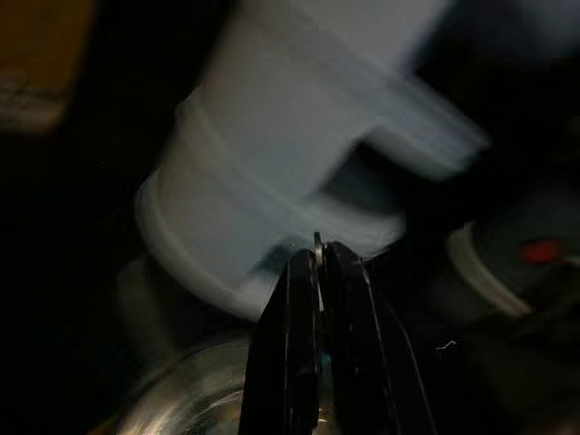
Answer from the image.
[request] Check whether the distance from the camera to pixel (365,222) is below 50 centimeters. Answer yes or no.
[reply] Yes
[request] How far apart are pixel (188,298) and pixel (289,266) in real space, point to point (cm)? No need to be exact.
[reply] 25 centimeters
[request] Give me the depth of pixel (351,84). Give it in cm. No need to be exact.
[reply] 22 centimeters
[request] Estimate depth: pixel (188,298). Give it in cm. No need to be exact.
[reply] 31 centimeters
